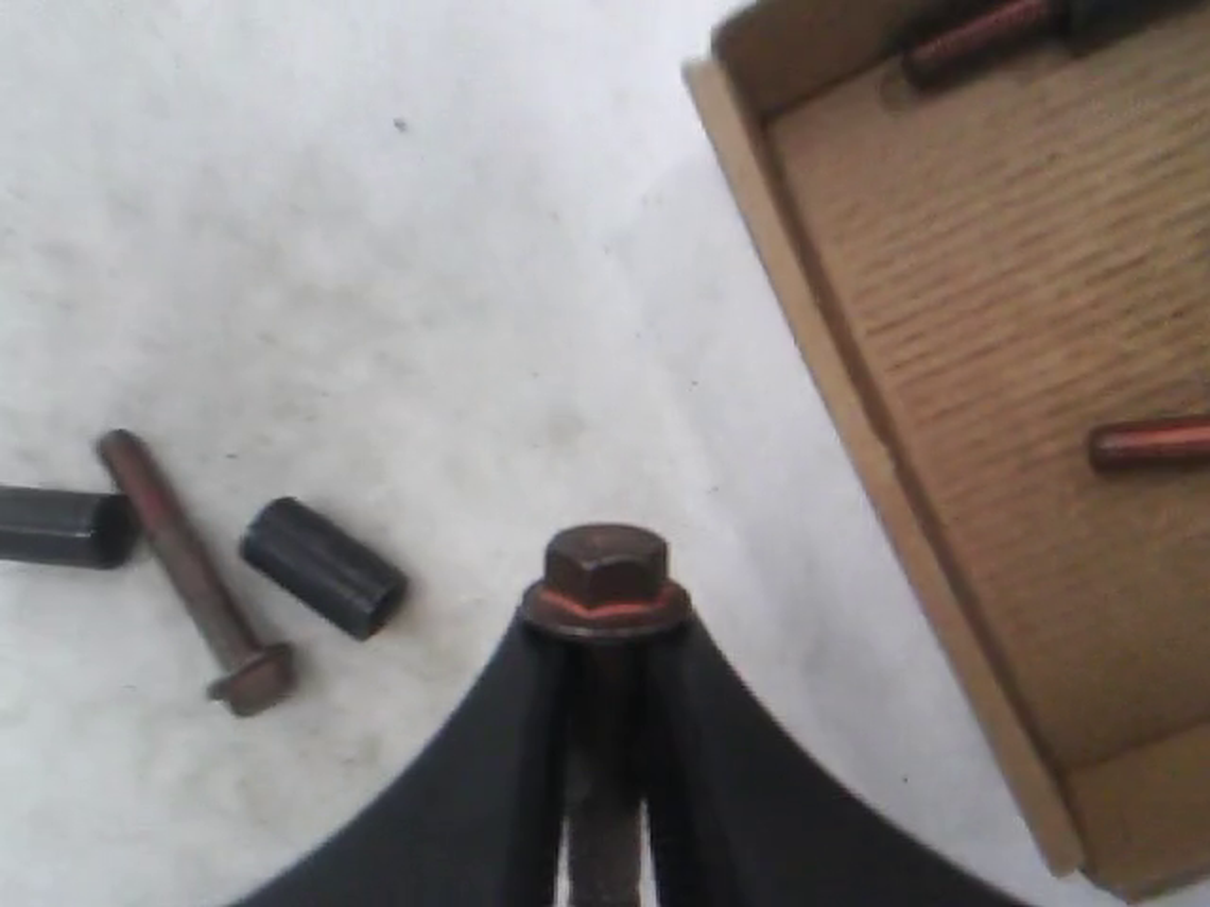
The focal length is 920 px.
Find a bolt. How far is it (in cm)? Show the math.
Position in the image: (258, 671)
Opposite edges: (147, 447), (266, 708)
Span in pixels = sqrt((266 - 147)**2 + (708 - 447)**2) = 287 px
True span ~ 7.0 cm
Distance = focal length * true span / span in pixels = 920 * 7.0 / 287 = 22.4 cm
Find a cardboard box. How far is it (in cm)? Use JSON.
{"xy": [985, 250], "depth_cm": 18.9}
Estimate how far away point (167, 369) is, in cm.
22.5
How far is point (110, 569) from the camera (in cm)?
22.7
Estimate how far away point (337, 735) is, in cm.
21.7
